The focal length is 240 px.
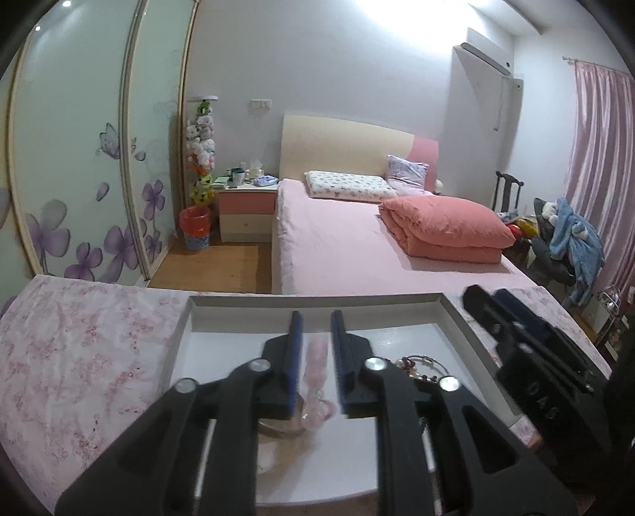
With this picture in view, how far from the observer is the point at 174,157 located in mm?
1590

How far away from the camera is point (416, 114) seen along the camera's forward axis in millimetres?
1826

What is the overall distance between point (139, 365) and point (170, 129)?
6.261 feet

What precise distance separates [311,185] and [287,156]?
0.409m

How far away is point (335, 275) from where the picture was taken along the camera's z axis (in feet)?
2.998

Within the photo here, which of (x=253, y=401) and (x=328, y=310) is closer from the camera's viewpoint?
(x=253, y=401)

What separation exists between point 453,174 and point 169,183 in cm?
266.5

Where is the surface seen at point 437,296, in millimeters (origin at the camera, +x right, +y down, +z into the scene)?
(165, 52, 302)

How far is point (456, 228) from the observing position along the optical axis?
101.2 cm

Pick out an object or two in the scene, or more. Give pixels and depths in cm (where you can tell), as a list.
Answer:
- pale pink bracelet (315,381)
- bed (337,246): 109.5 cm
- shallow white tray (448,314): 28.3 cm
- floral cloth (79,357)

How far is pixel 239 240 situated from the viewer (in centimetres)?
185.4

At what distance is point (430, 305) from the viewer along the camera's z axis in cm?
30.1

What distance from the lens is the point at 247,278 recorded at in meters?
1.515

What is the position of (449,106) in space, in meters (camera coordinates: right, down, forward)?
(1.313, -1.508, 1.793)

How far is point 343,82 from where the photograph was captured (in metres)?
1.626

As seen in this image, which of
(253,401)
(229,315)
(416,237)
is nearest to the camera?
(253,401)

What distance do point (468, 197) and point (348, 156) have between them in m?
1.522

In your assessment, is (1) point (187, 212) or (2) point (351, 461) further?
(1) point (187, 212)
